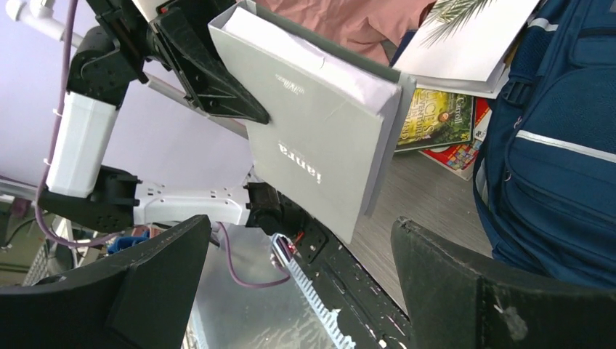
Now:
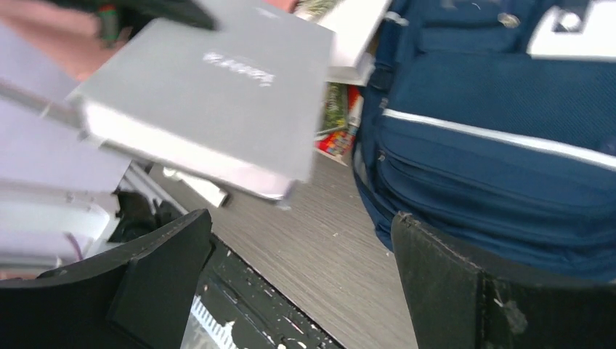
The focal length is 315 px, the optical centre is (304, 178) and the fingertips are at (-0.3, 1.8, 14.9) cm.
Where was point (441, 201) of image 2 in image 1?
[577, 236]
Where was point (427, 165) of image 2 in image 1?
[563, 196]
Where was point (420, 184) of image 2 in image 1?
[553, 213]
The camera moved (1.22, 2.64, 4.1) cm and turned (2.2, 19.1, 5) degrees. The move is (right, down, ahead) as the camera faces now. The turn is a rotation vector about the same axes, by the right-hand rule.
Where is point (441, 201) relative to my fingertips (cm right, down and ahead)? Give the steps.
Match in image 1: (577, 236)
Lens distortion: small
Corrected for the turn = (577, 236) rotated by (-2.2, -19.1, -5) degrees = (435, 221)
Disparity in y = 221 - 201 = 20 px
Pixels from centre = 221 - 178 = 43 px
Depth = (focal length * move down - pixels from centre * move ahead) / disparity = (315 * 2.64 - 43 * 4.1) / 20 = (831.6 - 176.3) / 20 = 655.3 / 20 = 32.8 cm
Right of the camera = (x - centre x) * depth / focal length = (441 - 304) * 32.8 / 315 = 14.3 cm
Down from the camera = (y - centre y) * depth / focal length = (201 - 178) * 32.8 / 315 = 2.4 cm
Offset = (right, down, depth) - fingertips = (14.3, 2.4, 32.8) - (-0.3, 1.8, 14.9) = (14.6, 0.6, 17.9) cm
If I closed now, would that point be between the fingertips? no
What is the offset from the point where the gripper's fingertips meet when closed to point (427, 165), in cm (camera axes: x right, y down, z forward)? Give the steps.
Match in image 1: (563, 196)
Lens distortion: small
Corrected for the turn = (563, 196) rotated by (-2.2, -19.1, -5) degrees = (422, 189)
Disparity in y = 189 - 165 = 24 px
Pixels from centre = 189 - 178 = 11 px
Depth = (focal length * move down - pixels from centre * move ahead) / disparity = (315 * 2.64 - 11 * 4.1) / 24 = (831.6 - 45.1) / 24 = 786.5 / 24 = 32.8 cm
Right of the camera = (x - centre x) * depth / focal length = (427 - 304) * 32.8 / 315 = 12.8 cm
Down from the camera = (y - centre y) * depth / focal length = (165 - 178) * 32.8 / 315 = -1.4 cm
Offset = (right, down, depth) - fingertips = (12.8, -1.4, 32.8) - (-0.3, 1.8, 14.9) = (13.1, -3.2, 17.9) cm
If I closed now, would that point be between the fingertips? no
